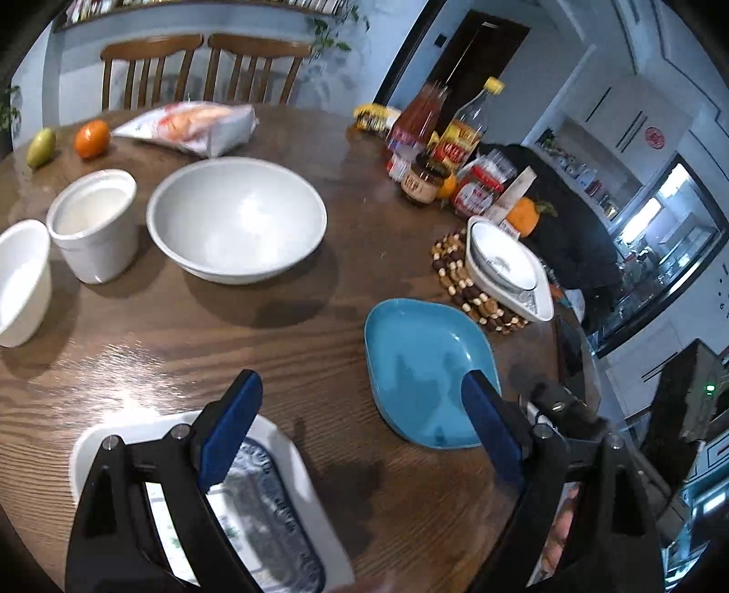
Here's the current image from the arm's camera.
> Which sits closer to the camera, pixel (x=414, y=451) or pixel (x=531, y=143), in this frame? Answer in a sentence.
Pixel (x=414, y=451) is closer to the camera.
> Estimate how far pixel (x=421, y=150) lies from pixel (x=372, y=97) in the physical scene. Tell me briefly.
Best guess: 1.211 m.
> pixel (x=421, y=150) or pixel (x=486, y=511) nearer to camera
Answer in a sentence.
It's pixel (x=486, y=511).
